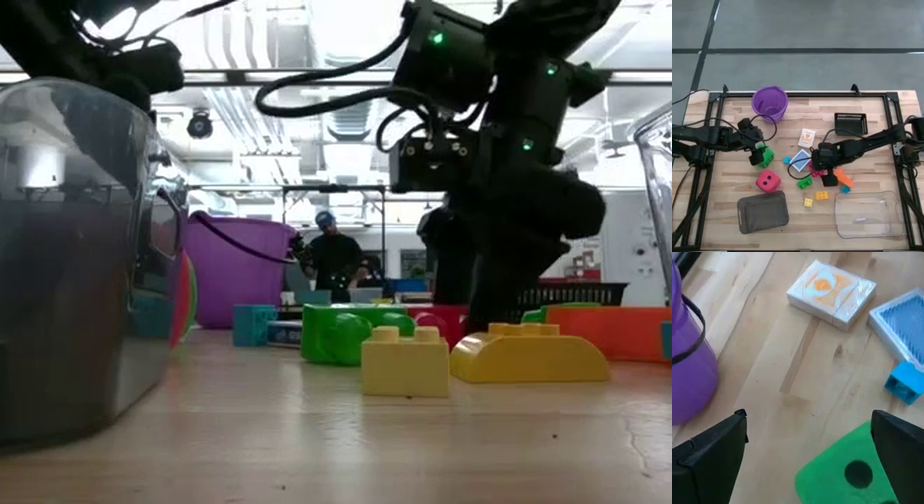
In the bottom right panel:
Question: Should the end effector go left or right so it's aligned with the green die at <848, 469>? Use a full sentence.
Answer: Compared with the jaws, the green die at <848, 469> is off to the right.

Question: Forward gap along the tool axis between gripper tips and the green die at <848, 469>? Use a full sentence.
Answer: The fingertips would draw level with the green die at <848, 469> after a forward move of 1.8 cm.

